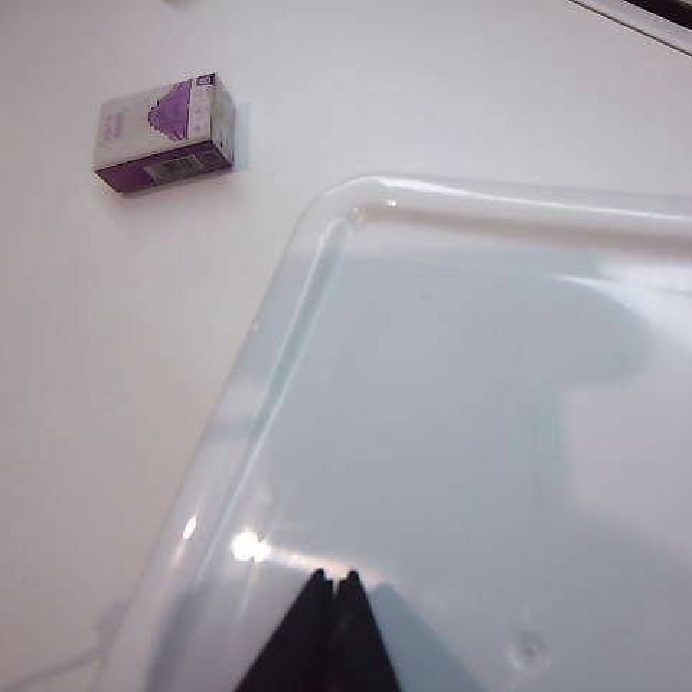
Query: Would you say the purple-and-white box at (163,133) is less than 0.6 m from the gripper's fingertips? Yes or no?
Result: Yes.
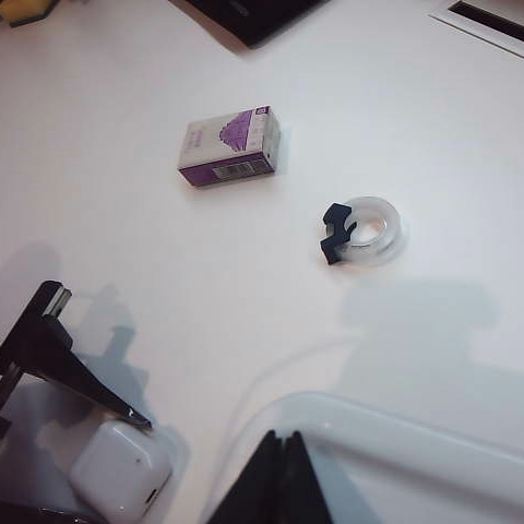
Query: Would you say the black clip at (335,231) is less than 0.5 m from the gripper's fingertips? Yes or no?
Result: Yes.
